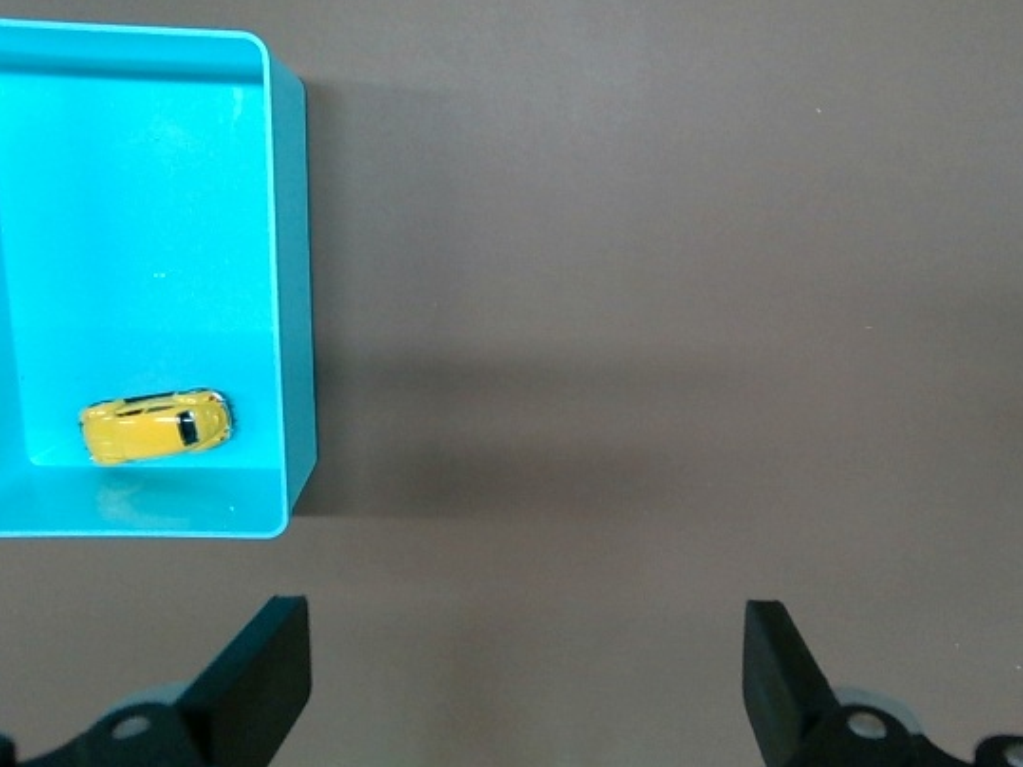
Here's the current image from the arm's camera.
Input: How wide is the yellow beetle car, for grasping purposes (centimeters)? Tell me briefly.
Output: 4.4 centimetres
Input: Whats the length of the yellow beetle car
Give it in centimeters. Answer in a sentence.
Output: My estimate is 10.6 centimetres.
